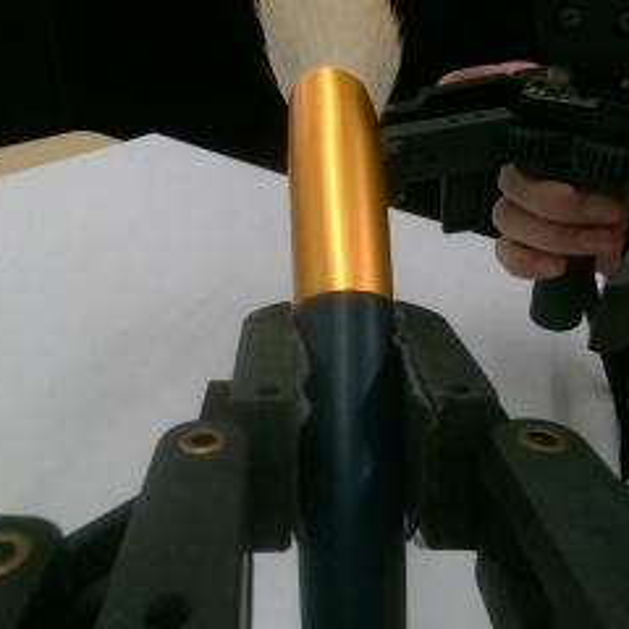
Planning a pinch grasp on the copper ferrule at column 336, row 171: how wide is it? Give it in millimetres.
About 15 mm.
What's the z-distance of the brush at column 334, row 38 from the camera? Give it in millimetres.
About 102 mm.
How much distance separates the camera from the copper ferrule at column 336, row 171? Give it in millimetres.
About 89 mm.
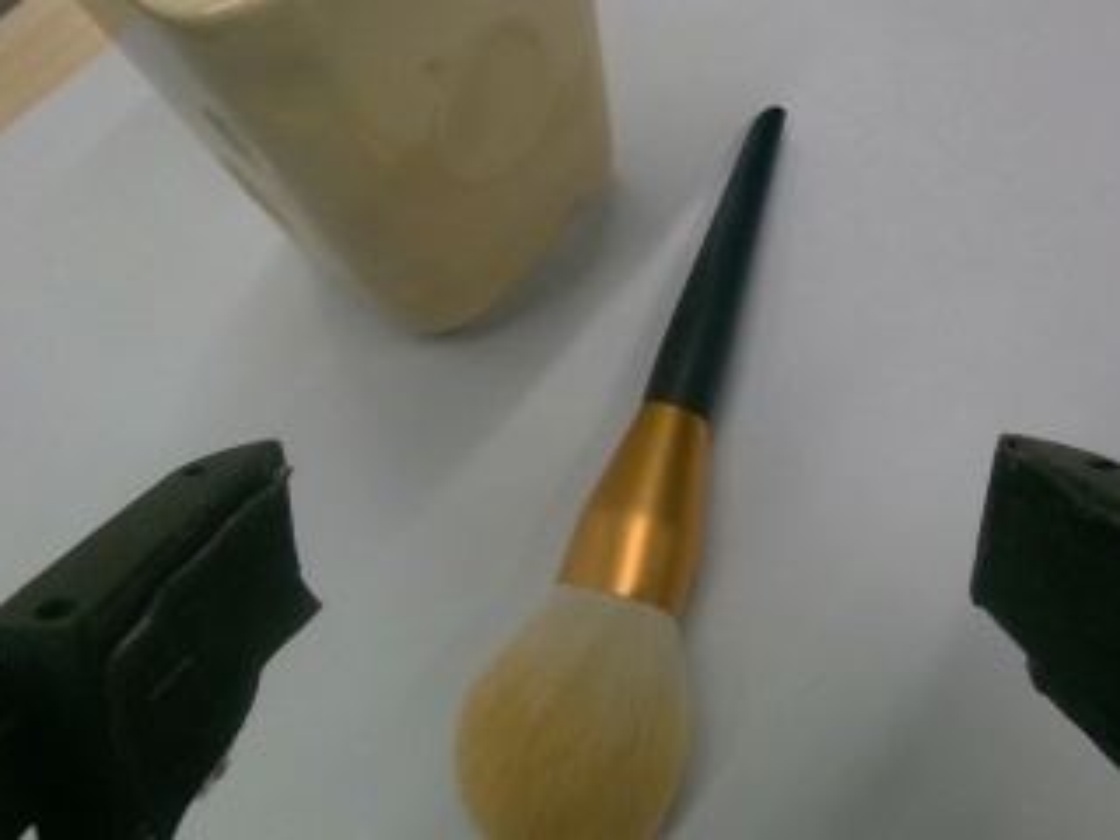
Planning a pinch grasp on the gold ferrule at column 635, row 540: how wide is it? Give it in millimetres.
About 24 mm.
What's the z-distance of the gold ferrule at column 635, row 540 from the camera? Give it in millimetres.
About 157 mm.
How much distance separates the camera from the large makeup brush at column 572, row 736? Give it in millimetres.
About 135 mm.
